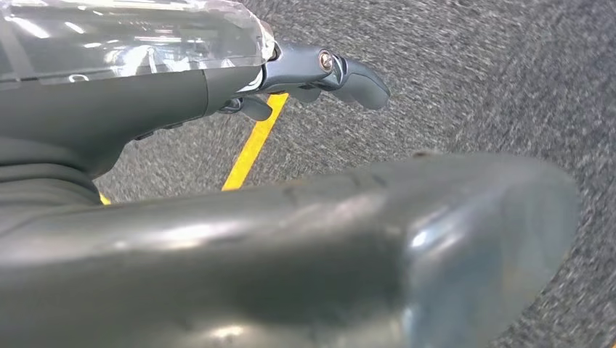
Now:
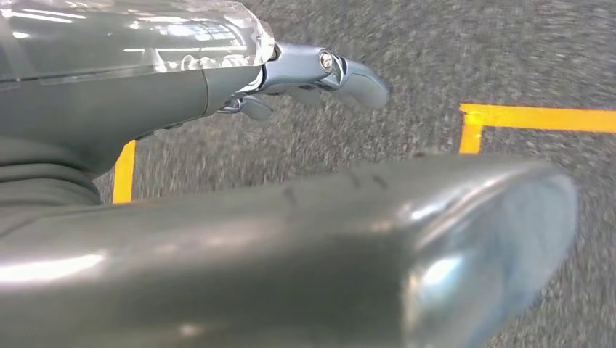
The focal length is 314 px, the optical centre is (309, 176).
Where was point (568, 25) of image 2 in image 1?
out of view
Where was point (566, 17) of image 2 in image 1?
out of view
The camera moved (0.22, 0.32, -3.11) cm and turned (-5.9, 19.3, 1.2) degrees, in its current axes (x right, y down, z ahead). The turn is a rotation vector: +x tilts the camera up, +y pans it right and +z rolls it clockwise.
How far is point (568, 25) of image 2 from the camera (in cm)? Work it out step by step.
Same point in image 1: out of view, so can't triangulate
Estimated depth ≈ 46.4 cm
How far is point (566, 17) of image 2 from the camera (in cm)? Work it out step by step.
Same point in image 1: out of view, so can't triangulate
Estimated depth ≈ 46.3 cm
